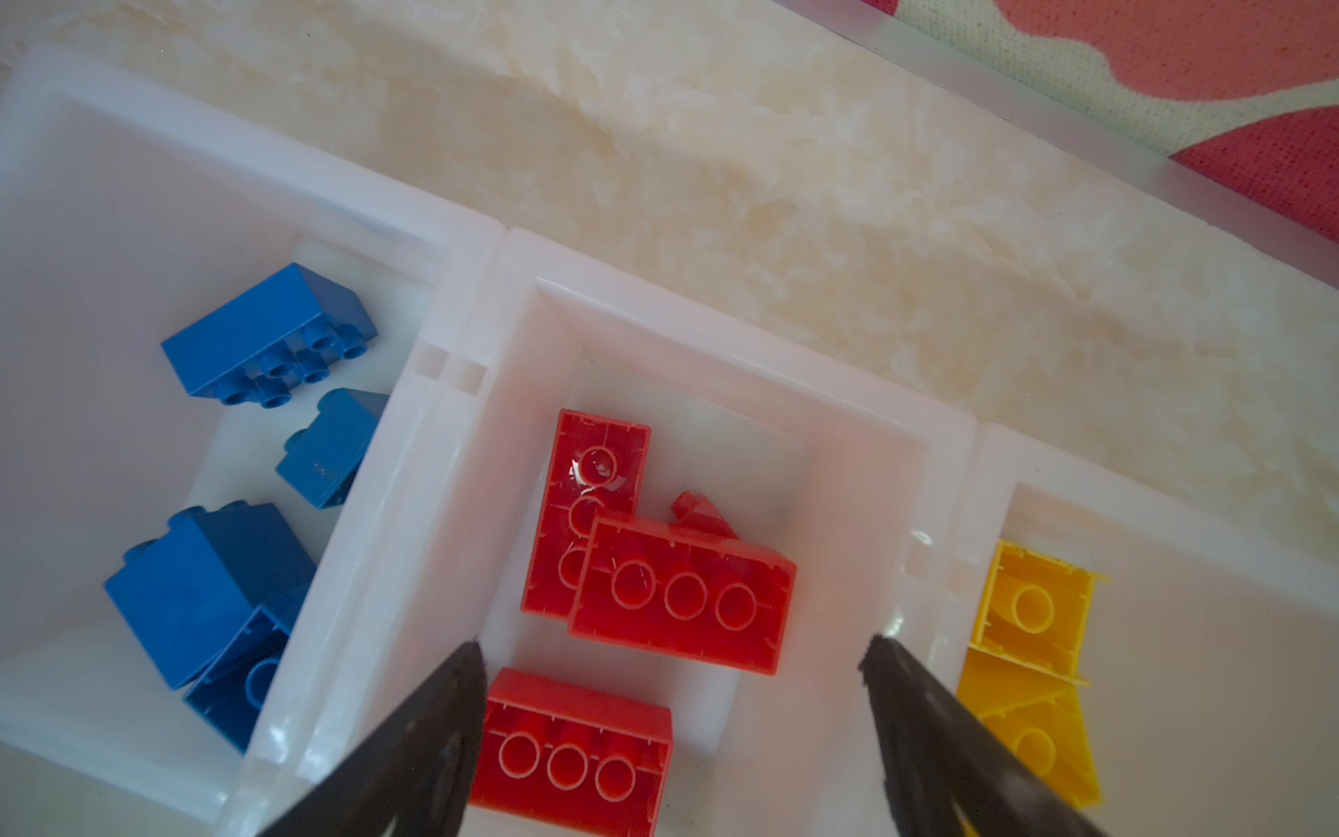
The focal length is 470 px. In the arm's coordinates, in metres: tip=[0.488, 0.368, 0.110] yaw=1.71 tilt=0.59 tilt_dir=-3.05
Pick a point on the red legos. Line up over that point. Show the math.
Red legos: at (681, 594)
Going straight down, the gripper lands at: (664, 600)
Offset right in the image ≈ 0.005 m
Offset up in the image ≈ 0.000 m
Image right, in the arm's axes = (cos(yaw), sin(yaw)) = (cos(1.71), sin(1.71)) = (-0.139, 0.990)
Image up, in the arm's axes = (-sin(yaw), cos(yaw)) = (-0.990, -0.139)
Move = offset right × image right + offset up × image up = 0.005 × (-0.139, 0.990) + 0.000 × (-0.990, -0.139) = (-0.001, 0.005) m
Target = tip + move = (0.488, 0.368) + (-0.001, 0.005) = (0.487, 0.373) m
Length of the move = √((-0.001)² + 0.005²) = 0.005 m
Lined up before the move (within 0.02 m)? 0.005 < 0.02, so yes
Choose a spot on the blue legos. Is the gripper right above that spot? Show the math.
Blue legos: at (268, 340)
Going straight down, the gripper lands at: (664, 600)
Offset right in the image ≈ -0.129 m
Offset up in the image ≈ 0.076 m
Image right, in the arm's axes = (cos(yaw), sin(yaw)) = (cos(1.71), sin(1.71)) = (-0.139, 0.990)
Image up, in the arm's axes = (-sin(yaw), cos(yaw)) = (-0.990, -0.139)
Move = offset right × image right + offset up × image up = -0.129 × (-0.139, 0.990) + 0.076 × (-0.990, -0.139) = (-0.057, -0.138) m
Target = tip + move = (0.488, 0.368) + (-0.057, -0.138) = (0.431, 0.230) m
Length of the move = √((-0.057)² + (-0.138)²) = 0.149 m
Lined up (within 0.02 m)? 0.149 ≥ 0.02, so no
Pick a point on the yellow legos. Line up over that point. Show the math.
Yellow legos: at (1030, 609)
Going straight down, the gripper lands at: (664, 600)
Offset right in the image ≈ 0.113 m
Offset up in the image ≈ -0.005 m
Image right, in the arm's axes = (cos(yaw), sin(yaw)) = (cos(1.71), sin(1.71)) = (-0.139, 0.990)
Image up, in the arm's axes = (-sin(yaw), cos(yaw)) = (-0.990, -0.139)
Move = offset right × image right + offset up × image up = 0.113 × (-0.139, 0.990) + (-0.005) × (-0.990, -0.139) = (-0.011, 0.113) m
Target = tip + move = (0.488, 0.368) + (-0.011, 0.113) = (0.477, 0.481) m
Length of the move = √((-0.011)² + 0.113²) = 0.114 m
Lined up before the move (within 0.02 m)? 0.114 ≥ 0.02, so no
